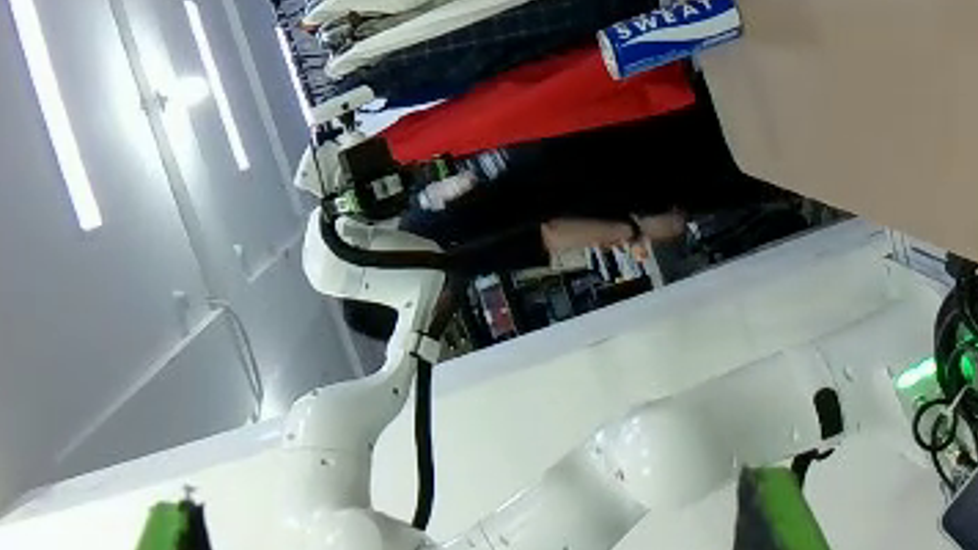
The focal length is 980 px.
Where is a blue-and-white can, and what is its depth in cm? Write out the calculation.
Location: (701, 23)
Opposite edges: (603, 56), (738, 11)
Apparent span = √((738 - 603)² + (56 - 11)²) = 142 px
Real span ≈ 13.9 cm
Distance from the camera = focal length · real span / apparent span = 980 · 13.9 / 142 = 95.9 cm
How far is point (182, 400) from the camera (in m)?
3.834
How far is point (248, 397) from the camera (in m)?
4.674
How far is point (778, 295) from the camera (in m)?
2.098
